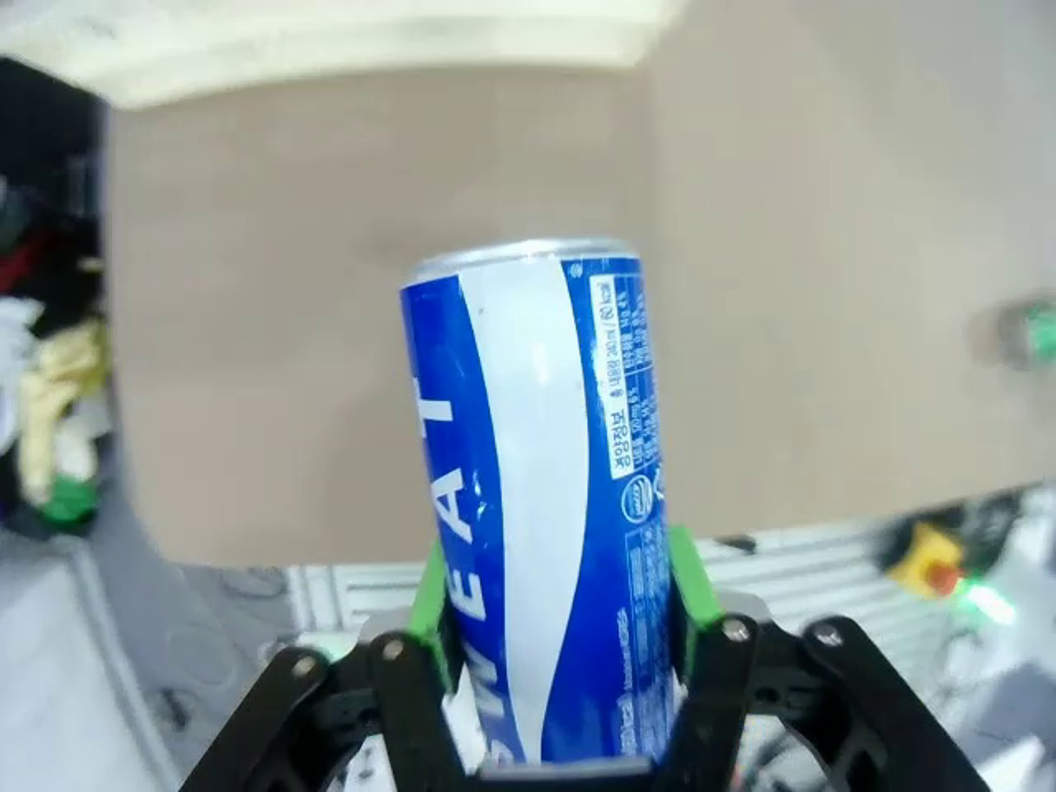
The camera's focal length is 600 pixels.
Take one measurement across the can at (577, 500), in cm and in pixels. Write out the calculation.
Actual size: about 4.4 cm
Opposite edges: (438, 517), (662, 490)
Size in the image = sqrt((662 - 438)^2 + (517 - 490)^2) = 226 px
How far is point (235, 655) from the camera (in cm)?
139.3
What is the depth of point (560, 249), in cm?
10.0
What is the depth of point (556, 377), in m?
0.101
